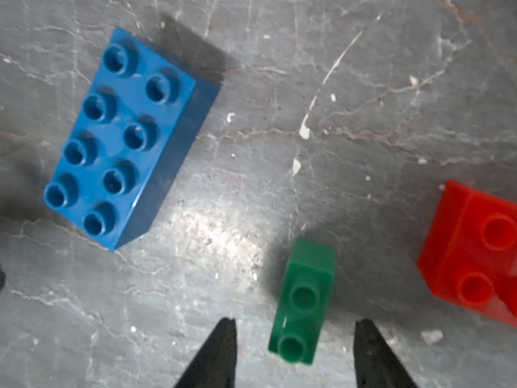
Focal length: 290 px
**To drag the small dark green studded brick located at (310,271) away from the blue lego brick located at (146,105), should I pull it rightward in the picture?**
Yes

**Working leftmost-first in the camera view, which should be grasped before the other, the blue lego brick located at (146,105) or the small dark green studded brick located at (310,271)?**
The blue lego brick

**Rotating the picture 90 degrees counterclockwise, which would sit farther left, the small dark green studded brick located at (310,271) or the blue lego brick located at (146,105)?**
The blue lego brick

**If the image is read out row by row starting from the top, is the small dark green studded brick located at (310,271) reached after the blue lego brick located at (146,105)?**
Yes

